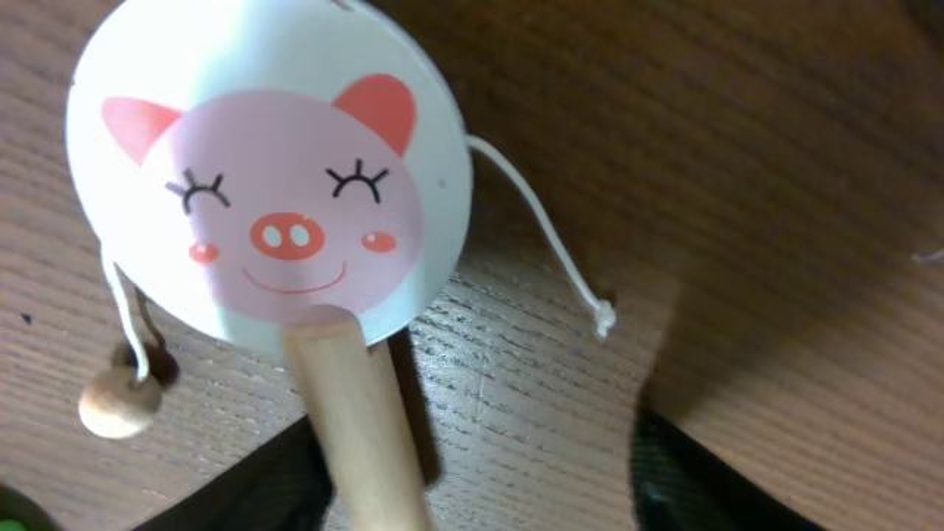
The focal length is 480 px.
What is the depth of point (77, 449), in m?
0.100
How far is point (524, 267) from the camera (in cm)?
7.7
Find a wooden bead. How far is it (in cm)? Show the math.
Pixel: (120, 403)
Edge pixels: (103, 437), (135, 369)
Apparent size = √((135 - 103)² + (437 - 369)²) = 75 px
Physical size ≈ 1.3 cm
Distance from the camera = focal length × physical size / apparent size = 480 × 1.3 / 75 = 8.3 cm
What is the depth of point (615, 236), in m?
0.074
